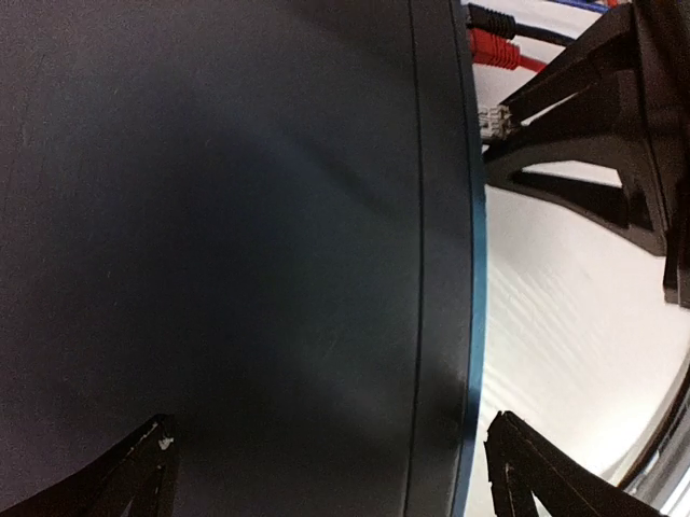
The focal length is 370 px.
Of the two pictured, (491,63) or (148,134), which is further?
(491,63)

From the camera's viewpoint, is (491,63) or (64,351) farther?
(491,63)

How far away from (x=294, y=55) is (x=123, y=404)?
4.84 inches

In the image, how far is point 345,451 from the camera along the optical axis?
3.78 inches

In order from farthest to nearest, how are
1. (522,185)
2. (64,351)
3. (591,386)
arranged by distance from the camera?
(591,386), (522,185), (64,351)

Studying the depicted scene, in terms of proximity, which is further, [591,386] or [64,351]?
[591,386]

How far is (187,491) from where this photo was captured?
3.61 inches

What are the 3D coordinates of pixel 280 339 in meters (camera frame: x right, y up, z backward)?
(-0.015, -0.024, -0.098)

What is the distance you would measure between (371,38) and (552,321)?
5.38 inches

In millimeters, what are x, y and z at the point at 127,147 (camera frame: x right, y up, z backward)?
(-66, 33, -101)

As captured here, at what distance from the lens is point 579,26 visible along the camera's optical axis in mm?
160

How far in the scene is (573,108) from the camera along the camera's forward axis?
77mm

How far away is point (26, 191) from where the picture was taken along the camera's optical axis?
99mm

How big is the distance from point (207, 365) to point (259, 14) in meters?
0.115

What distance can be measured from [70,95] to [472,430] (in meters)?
0.179

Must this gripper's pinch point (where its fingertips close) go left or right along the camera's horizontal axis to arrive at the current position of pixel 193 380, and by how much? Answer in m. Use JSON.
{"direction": "left", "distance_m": 0.040}

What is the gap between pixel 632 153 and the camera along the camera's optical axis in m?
0.056

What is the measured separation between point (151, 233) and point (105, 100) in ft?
0.174

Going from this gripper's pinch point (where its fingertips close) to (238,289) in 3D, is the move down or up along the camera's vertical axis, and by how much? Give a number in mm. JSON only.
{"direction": "up", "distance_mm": 42}

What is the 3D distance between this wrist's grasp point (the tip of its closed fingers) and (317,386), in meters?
0.017

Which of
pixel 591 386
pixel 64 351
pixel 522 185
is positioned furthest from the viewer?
pixel 591 386

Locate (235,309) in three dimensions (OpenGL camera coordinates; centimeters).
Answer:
(-2.7, -1.6, -9.9)

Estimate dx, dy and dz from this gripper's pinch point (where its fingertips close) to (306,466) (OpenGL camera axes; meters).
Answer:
(-0.008, -0.010, -0.002)

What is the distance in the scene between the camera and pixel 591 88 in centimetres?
7.2

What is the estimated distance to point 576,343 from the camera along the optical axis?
0.461ft

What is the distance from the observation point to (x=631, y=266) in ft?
0.475

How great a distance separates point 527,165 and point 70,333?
15.4cm
